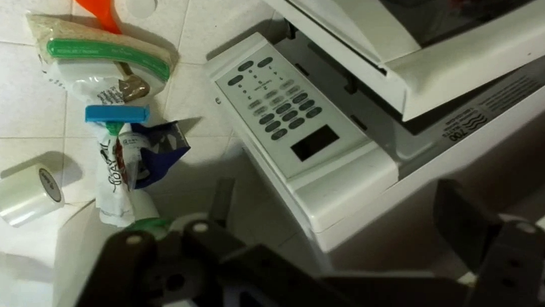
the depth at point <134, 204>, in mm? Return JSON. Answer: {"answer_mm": 481}
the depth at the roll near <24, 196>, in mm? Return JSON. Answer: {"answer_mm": 385}
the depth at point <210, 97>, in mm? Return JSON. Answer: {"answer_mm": 480}
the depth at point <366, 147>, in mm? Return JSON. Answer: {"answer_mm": 297}
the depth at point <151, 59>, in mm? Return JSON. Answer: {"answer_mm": 368}
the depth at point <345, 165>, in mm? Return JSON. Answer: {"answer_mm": 295}
